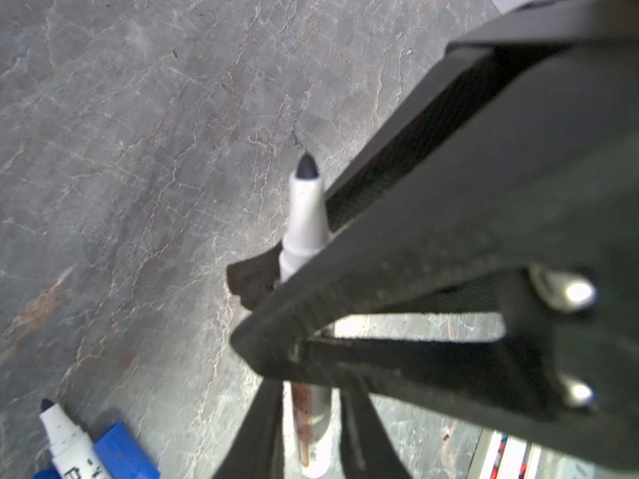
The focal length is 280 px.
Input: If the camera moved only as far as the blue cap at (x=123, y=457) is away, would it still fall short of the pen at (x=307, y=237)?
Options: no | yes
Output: no
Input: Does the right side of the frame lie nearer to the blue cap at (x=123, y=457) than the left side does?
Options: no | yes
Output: no
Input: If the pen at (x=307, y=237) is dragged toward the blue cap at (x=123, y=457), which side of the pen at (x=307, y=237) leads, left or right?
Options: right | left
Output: left
